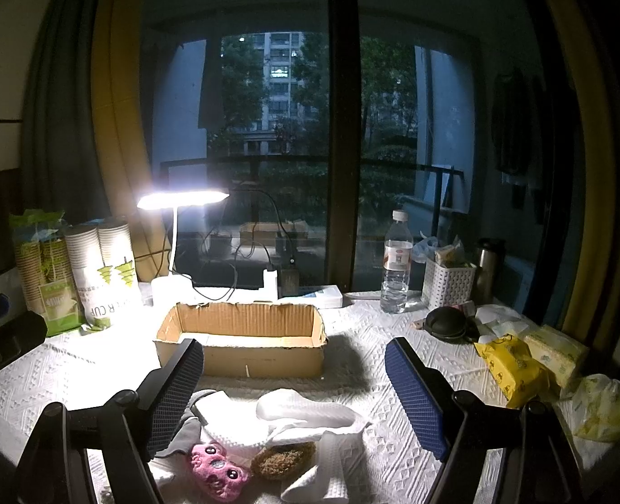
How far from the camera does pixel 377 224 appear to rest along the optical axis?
2.431 feet

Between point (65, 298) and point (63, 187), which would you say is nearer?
point (65, 298)

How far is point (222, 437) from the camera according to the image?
23.8cm

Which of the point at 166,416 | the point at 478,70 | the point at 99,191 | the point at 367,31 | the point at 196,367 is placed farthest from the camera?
the point at 478,70

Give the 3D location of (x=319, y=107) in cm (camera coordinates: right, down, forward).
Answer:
(3.0, -38.5, 66.9)

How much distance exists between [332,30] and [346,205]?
491mm

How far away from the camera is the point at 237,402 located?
333 millimetres

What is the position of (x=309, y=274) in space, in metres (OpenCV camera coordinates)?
(-0.001, 0.063, 0.775)

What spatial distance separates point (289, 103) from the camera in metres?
0.660

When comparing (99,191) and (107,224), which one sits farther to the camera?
(99,191)

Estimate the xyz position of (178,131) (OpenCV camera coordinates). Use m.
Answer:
(-0.351, -0.331, 0.644)

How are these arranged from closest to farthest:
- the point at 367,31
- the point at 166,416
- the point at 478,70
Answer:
the point at 166,416
the point at 367,31
the point at 478,70

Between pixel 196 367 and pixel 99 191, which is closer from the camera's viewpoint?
pixel 196 367

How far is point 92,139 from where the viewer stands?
0.464 m

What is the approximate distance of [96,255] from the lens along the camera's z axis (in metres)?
0.426

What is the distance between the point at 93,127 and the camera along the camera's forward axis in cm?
45.2

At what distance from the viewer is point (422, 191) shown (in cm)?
73.9

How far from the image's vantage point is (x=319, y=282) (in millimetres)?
755

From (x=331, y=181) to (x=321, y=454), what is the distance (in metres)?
0.592

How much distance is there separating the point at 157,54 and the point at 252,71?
304 millimetres

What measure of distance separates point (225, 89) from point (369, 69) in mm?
389

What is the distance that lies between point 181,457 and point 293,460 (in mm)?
126

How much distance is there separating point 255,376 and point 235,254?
0.401m
